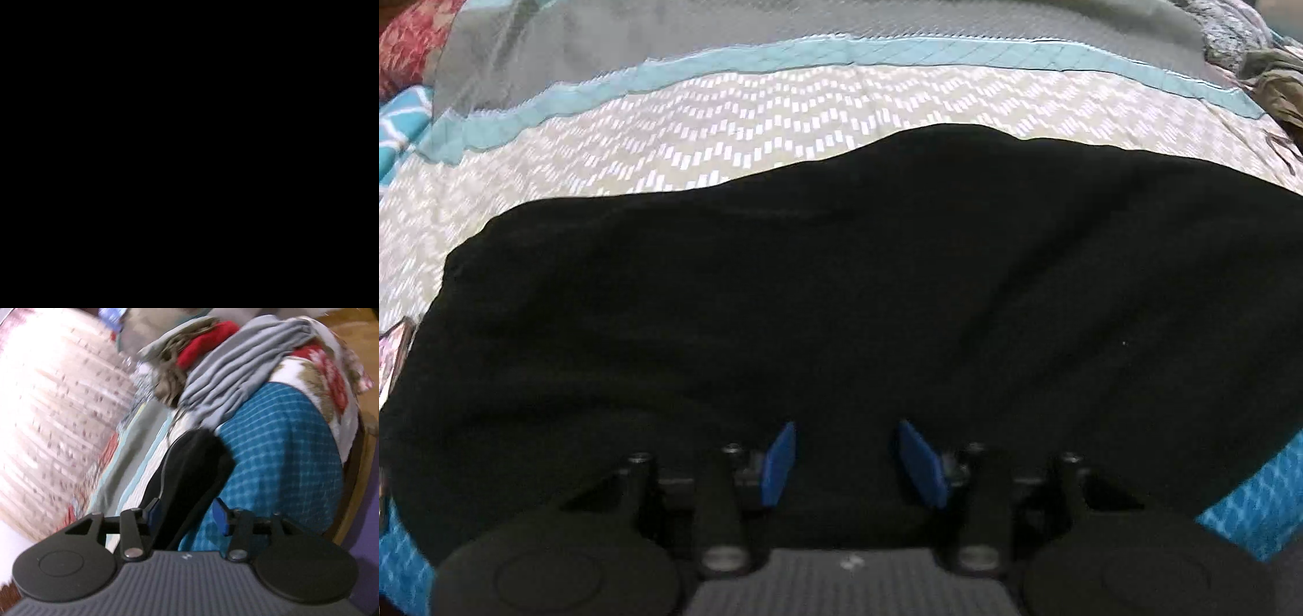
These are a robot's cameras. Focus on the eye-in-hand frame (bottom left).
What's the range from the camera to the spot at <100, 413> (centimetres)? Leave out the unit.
129.9

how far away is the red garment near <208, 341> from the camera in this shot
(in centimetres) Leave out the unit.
32.5

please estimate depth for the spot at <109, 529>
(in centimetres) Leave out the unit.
8.2

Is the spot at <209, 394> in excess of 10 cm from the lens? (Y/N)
Y

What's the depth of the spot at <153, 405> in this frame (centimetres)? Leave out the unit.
70.3

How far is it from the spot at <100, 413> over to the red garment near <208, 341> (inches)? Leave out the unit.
48.9

